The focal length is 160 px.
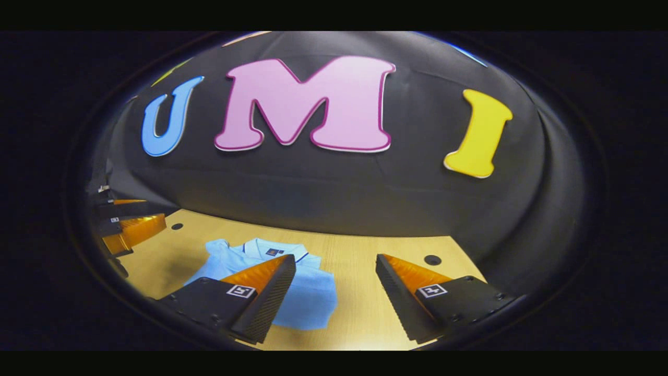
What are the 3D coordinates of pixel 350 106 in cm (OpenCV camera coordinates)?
(3.1, -19.6, 23.7)

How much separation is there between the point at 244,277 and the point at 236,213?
1.538 feet

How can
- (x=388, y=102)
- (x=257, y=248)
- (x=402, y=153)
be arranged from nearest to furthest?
(x=388, y=102) → (x=402, y=153) → (x=257, y=248)

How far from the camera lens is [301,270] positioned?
0.339 m

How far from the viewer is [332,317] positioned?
0.728ft

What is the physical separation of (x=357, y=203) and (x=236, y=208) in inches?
15.33

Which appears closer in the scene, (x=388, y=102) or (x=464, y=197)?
(x=388, y=102)

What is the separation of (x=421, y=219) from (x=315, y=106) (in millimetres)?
456

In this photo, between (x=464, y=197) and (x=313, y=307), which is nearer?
(x=313, y=307)

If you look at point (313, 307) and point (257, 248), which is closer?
point (313, 307)

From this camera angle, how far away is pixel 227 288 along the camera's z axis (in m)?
0.062

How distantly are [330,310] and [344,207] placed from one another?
0.975 feet

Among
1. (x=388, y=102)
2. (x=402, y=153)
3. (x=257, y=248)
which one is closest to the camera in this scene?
(x=388, y=102)

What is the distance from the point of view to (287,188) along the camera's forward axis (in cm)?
38.3

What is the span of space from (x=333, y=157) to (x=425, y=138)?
210mm

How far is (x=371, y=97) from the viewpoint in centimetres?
22.2

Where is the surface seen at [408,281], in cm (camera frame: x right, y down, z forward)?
(5.2, 6.4, 8.7)

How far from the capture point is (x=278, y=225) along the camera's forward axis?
49.6 cm

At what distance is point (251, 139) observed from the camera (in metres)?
0.286

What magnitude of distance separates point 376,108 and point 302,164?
0.206m

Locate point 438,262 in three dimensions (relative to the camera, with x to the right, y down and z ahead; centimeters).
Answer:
(32.9, 22.2, 37.4)

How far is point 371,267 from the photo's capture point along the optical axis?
1.263 feet

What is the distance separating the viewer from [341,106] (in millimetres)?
239
